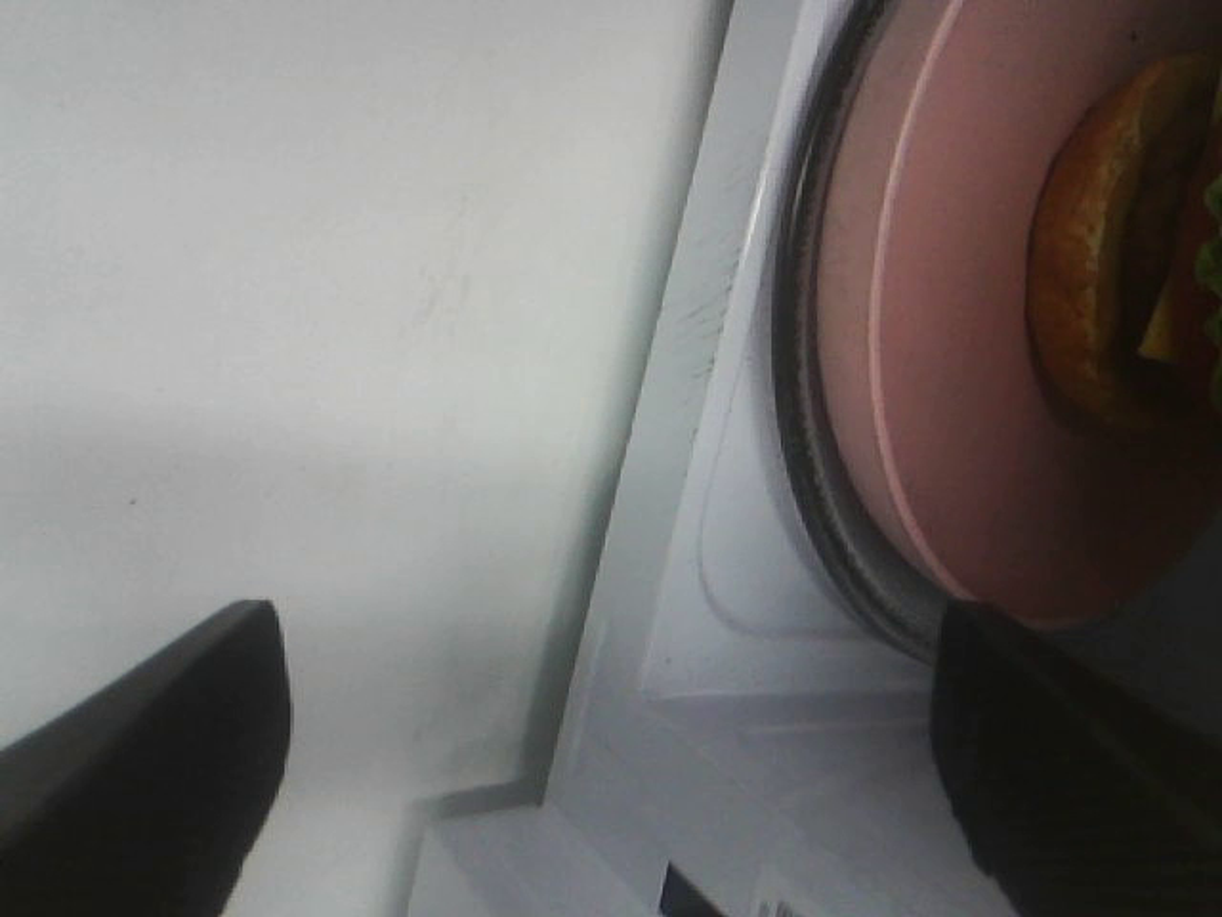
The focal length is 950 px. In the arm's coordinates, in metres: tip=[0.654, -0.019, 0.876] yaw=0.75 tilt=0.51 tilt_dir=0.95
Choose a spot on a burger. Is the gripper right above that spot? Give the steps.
Burger: pixel (1125, 268)
Going straight down, the gripper lands at: (333, 420)
Gap right in the picture ≈ 0.203 m
Gap up in the picture ≈ 0.034 m
Picture right, in the arm's axes = (cos(yaw), sin(yaw)) = (cos(0.75), sin(0.75)) = (0.732, 0.682)
Picture up, in the arm's axes = (-sin(yaw), cos(yaw)) = (-0.682, 0.732)
Move = gap right × picture right + gap up × picture up = 0.203 × (0.732, 0.682) + 0.034 × (-0.682, 0.732) = (0.125, 0.163) m
Target = tip + move = (0.654, -0.019) + (0.125, 0.163) = (0.779, 0.144) m
Distance to move = √(0.125² + 0.163²) = 0.205 m
Lined up (within 0.02 m)? 0.205 ≥ 0.02, so no
